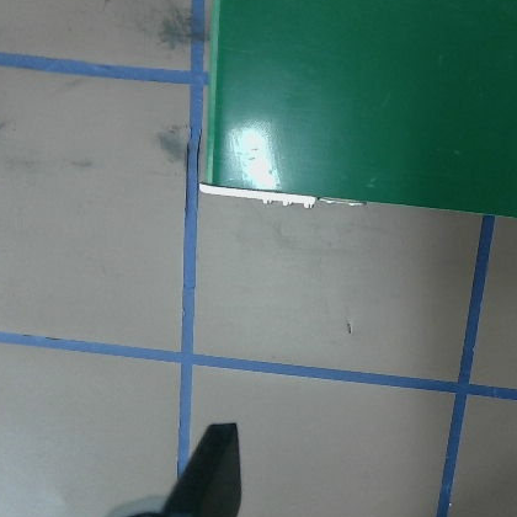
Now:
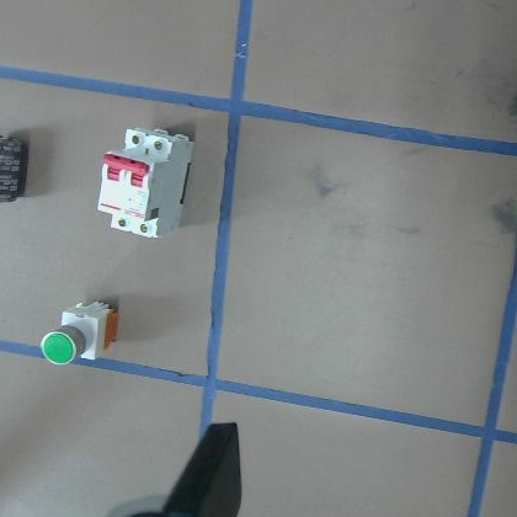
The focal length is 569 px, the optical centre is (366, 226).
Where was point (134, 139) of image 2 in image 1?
out of view
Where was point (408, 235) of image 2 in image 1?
[81, 168]
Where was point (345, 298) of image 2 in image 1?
[30, 235]
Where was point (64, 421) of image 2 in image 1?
out of view
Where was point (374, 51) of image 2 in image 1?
out of view
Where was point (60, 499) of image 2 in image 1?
out of view
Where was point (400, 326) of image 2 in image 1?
[88, 260]
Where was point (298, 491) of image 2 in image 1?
[17, 427]
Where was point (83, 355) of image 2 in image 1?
out of view
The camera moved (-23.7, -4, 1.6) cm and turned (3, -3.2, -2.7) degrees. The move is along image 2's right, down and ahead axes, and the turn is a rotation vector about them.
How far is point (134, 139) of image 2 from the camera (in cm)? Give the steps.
Match in image 1: out of view, so can't triangulate
Depth: about 42.5 cm
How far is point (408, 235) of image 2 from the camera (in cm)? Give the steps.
Match in image 1: (81, 168)
Lens distortion: small
Without the rotation = (81, 168) rotated by (-3, 3.2, 2.7) degrees = (123, 187)
Parallax in x = 123 - 408 = -285 px
Pixels from centre = 123 - 366 = -243 px
Depth = (focal length * move right - pixels from centre * move ahead) / parallax = (569 * (-23.7) - (-243) * 1.6) / (-285) = (-13485.3 - (-388.8)) / (-285) = -13096.5 / (-285) = 46.0 cm
